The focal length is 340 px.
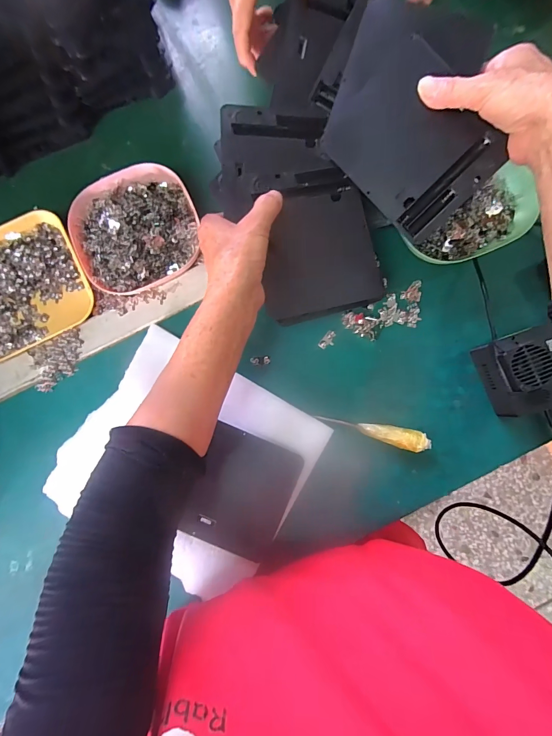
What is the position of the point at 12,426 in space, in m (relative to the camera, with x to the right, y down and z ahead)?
(-0.288, 0.064, 0.377)

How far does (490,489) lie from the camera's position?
41.01 inches

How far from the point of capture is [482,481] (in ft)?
3.44

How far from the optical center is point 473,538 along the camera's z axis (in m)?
1.03

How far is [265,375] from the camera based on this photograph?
1.226ft

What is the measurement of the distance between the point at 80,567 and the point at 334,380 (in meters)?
0.27

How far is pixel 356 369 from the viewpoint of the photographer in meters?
0.37

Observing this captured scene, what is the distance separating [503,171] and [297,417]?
1.126 feet

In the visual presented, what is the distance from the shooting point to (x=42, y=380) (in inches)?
14.74

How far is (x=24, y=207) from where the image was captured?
1.342 feet

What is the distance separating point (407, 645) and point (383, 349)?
0.25m

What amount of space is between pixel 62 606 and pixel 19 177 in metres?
0.46

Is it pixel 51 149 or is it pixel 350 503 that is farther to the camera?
pixel 51 149

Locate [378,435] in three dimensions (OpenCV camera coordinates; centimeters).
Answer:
(10.3, 6.8, 34.7)

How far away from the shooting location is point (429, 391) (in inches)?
14.56

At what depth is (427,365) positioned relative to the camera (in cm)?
37.1

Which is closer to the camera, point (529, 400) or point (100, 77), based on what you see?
point (529, 400)

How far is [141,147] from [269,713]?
0.54 meters

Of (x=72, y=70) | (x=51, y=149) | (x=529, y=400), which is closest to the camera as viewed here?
(x=529, y=400)

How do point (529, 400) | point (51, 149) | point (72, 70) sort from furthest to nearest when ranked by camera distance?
point (51, 149) > point (72, 70) > point (529, 400)

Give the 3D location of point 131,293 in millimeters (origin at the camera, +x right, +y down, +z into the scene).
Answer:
(-158, -81, 375)

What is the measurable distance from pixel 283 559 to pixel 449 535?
91.9 cm
